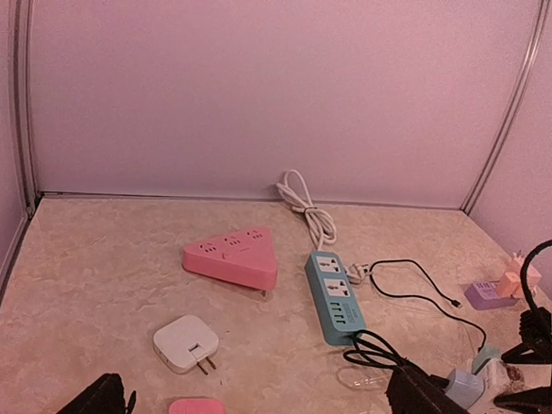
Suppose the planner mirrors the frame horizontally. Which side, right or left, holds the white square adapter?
right
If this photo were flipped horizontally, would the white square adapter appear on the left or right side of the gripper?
right
